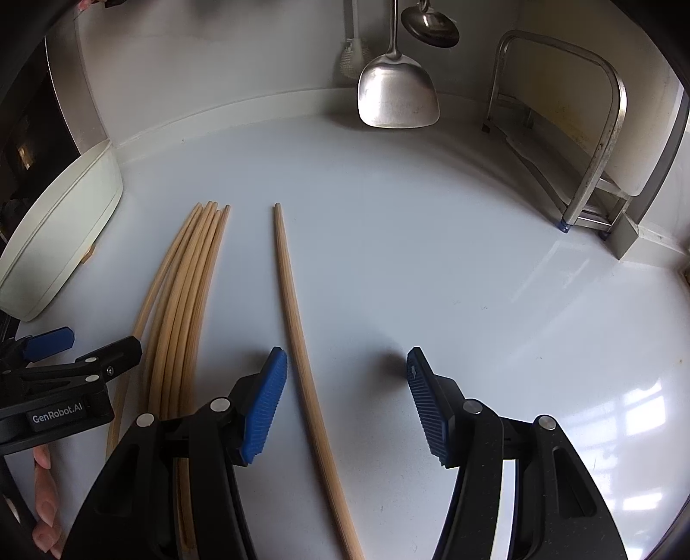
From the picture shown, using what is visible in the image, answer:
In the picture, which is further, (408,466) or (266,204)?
(266,204)

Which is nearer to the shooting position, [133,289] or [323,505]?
[323,505]

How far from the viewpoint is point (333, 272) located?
15.6cm

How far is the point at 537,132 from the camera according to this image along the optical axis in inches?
9.85

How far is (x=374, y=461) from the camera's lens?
0.327ft

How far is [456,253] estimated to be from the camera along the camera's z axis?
16.1 centimetres

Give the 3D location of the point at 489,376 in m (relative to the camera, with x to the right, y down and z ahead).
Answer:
(0.074, 0.043, 0.117)

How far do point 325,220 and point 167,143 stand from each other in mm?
380

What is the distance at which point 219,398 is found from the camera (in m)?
0.077

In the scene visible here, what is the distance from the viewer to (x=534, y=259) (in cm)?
15.8

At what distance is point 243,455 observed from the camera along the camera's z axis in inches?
2.49

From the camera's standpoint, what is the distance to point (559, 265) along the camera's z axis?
0.154 meters

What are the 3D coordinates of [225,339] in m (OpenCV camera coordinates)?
(-0.066, 0.025, 0.134)

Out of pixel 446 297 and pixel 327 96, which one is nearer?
pixel 446 297

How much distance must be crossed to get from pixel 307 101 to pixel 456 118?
21.3 cm

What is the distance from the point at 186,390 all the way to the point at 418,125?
1.070ft

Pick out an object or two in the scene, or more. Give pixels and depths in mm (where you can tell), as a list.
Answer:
- metal rack (604, 129)
- single chopstick (293, 310): 141 mm
- ladle (428, 26)
- steel spatula (397, 94): 227 mm

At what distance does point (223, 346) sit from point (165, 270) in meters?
0.085
